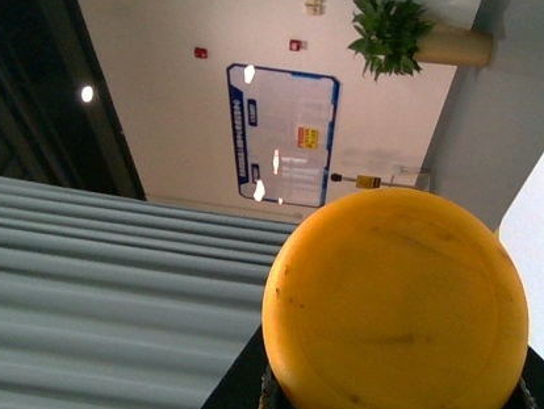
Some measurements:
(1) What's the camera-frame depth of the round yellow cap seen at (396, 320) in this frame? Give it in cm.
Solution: It's roughly 7.0 centimeters from the lens.
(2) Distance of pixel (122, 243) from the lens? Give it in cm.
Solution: 162.5 centimeters or so.
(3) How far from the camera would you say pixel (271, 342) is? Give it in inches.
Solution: It's roughly 2.9 inches from the lens.
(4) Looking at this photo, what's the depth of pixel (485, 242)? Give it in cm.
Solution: Close to 7.3 centimeters.
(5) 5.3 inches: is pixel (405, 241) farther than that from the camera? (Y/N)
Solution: N
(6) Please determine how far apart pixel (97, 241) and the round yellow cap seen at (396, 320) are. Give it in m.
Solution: About 1.684 meters apart.
